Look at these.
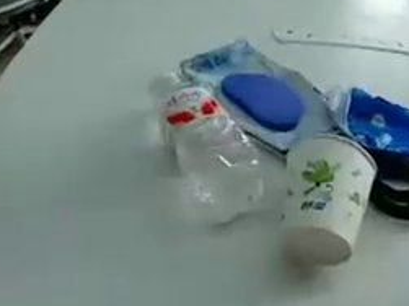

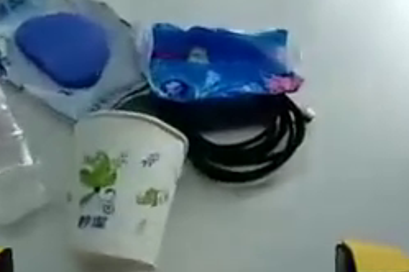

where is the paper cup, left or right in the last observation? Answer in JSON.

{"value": "left"}

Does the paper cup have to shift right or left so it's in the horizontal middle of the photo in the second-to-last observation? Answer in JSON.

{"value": "left"}

